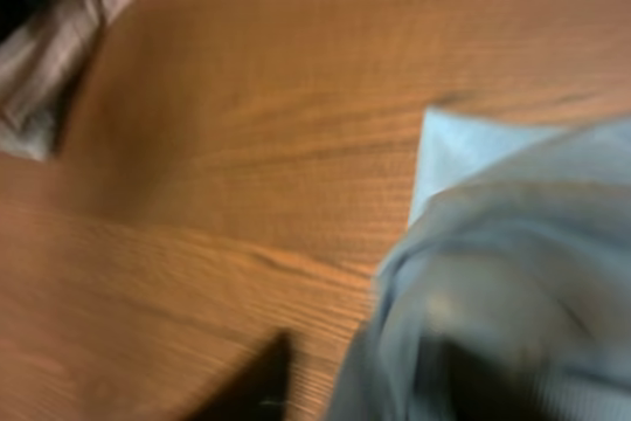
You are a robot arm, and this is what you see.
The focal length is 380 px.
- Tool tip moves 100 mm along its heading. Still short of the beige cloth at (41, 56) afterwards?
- yes
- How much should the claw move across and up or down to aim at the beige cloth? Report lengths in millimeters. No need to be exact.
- left 309 mm; up 55 mm
